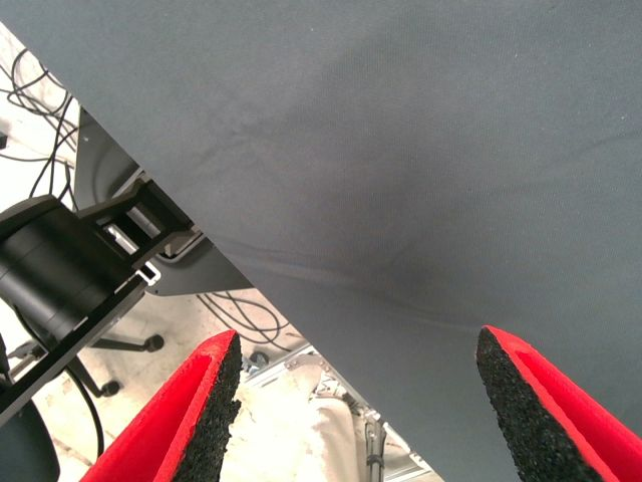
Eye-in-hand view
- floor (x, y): (40, 162)
